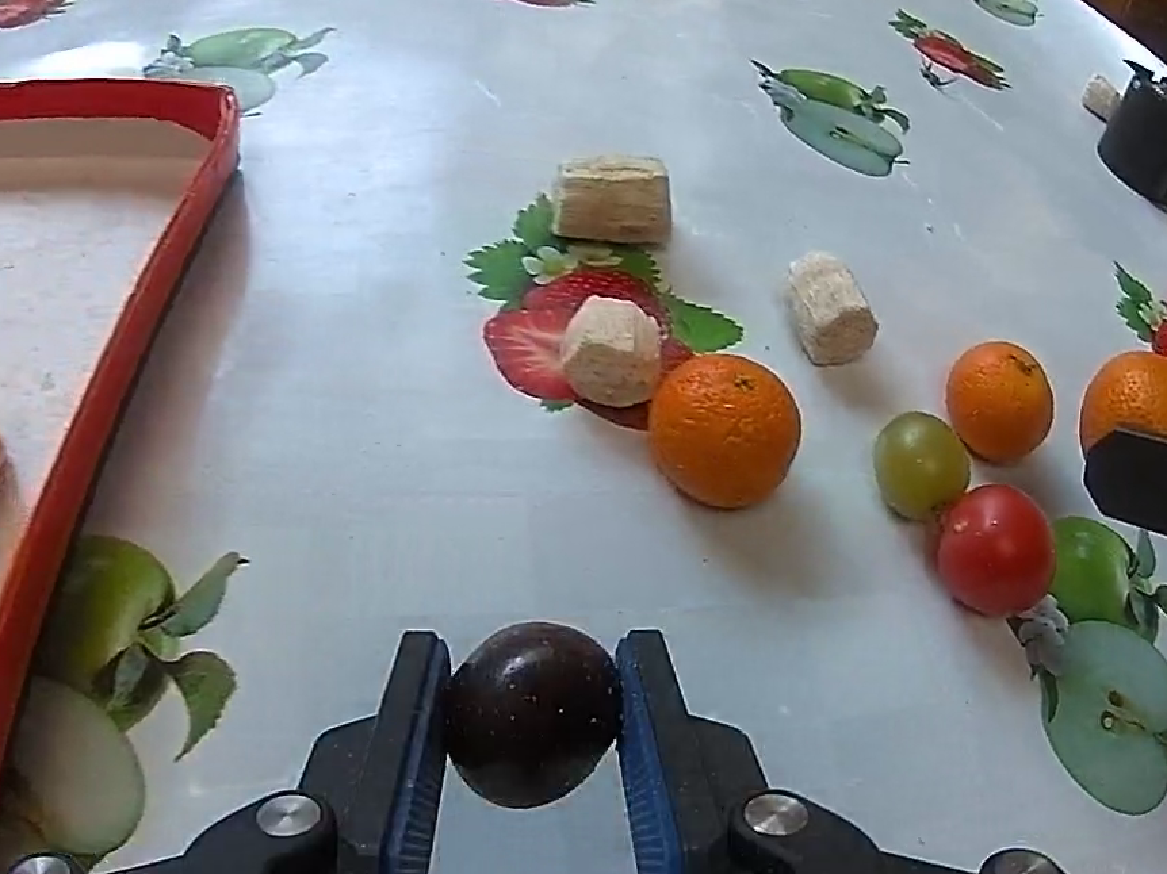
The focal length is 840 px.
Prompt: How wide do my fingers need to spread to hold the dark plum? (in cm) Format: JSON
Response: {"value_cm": 2.7}

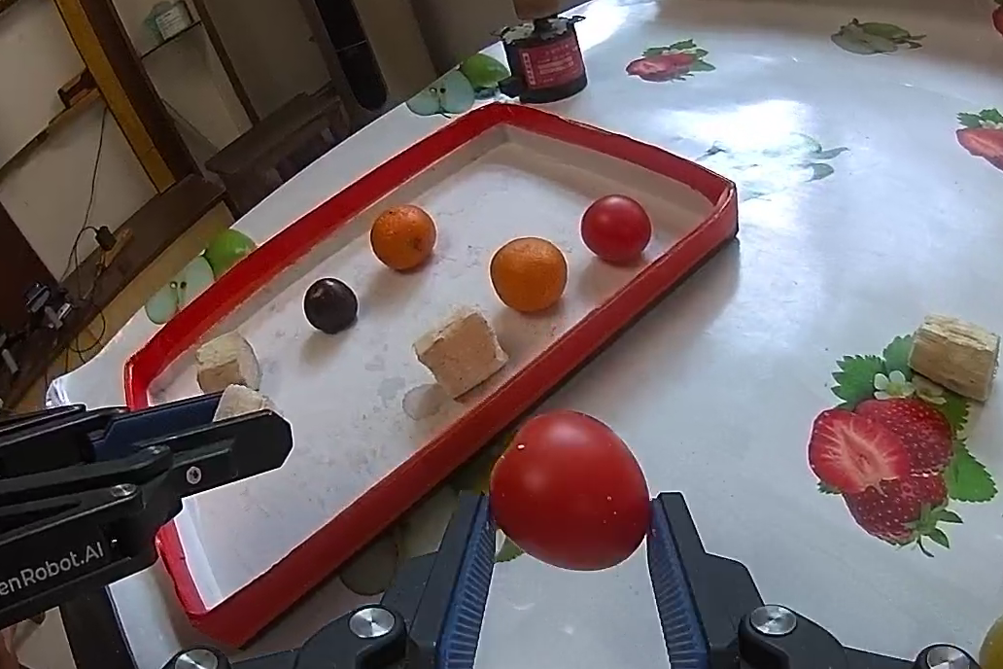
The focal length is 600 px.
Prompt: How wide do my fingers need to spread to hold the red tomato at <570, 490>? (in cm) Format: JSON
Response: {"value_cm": 3.2}

